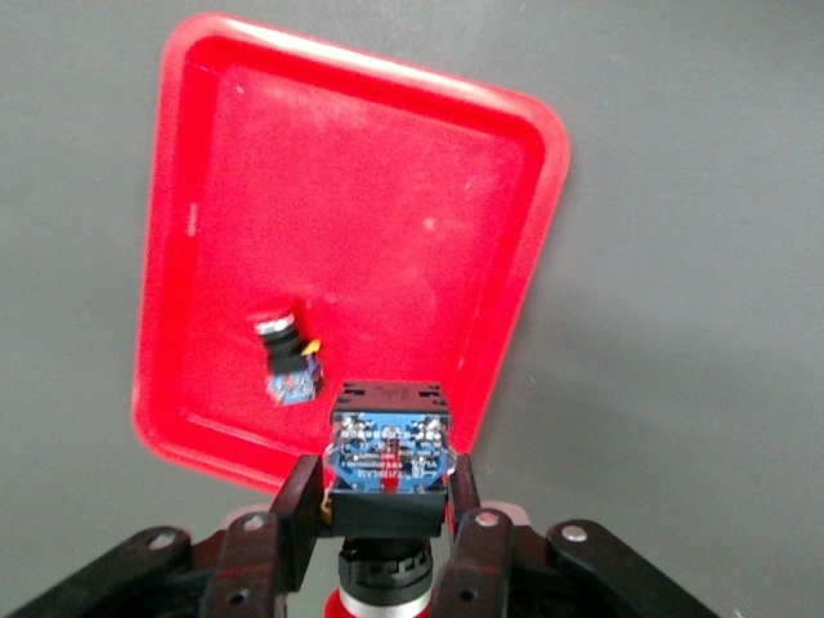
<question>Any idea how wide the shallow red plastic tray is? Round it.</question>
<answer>0.27 m or so.</answer>
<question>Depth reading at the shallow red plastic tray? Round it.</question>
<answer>I'd estimate 0.35 m.</answer>
